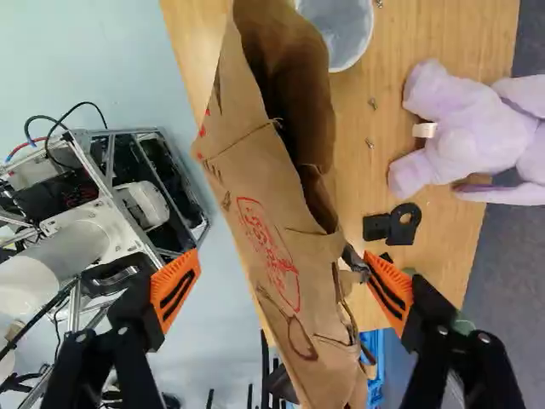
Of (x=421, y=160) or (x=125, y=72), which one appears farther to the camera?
(x=125, y=72)

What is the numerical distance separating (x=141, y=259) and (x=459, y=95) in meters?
0.940

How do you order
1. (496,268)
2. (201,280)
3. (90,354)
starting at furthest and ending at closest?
(201,280) → (496,268) → (90,354)

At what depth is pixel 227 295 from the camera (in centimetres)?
143.9

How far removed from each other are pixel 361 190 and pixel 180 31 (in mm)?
432

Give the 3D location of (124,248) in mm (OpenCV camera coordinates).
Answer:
(-486, 111, 630)

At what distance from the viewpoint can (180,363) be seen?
68.28 inches

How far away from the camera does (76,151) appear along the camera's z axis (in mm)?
533

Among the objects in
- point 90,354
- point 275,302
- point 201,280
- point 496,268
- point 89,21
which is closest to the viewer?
point 90,354

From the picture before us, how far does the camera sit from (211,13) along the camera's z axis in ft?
1.029

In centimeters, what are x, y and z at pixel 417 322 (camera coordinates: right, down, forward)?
(7.5, 6.0, 11.1)

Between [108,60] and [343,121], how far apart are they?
1113 mm

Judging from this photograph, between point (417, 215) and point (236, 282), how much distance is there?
121.3cm

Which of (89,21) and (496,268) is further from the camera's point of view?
(89,21)

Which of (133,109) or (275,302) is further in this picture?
(133,109)

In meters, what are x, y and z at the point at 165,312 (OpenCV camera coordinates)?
(-0.072, 0.062, 0.127)

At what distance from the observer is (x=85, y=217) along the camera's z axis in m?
0.570

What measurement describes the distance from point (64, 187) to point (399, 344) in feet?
6.007

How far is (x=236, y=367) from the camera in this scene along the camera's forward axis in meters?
1.790

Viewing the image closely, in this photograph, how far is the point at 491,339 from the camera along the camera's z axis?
0.097 meters

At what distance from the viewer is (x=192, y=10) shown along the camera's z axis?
31.1 cm

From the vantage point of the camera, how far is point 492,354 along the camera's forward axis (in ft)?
0.297

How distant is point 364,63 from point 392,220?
31.6 cm
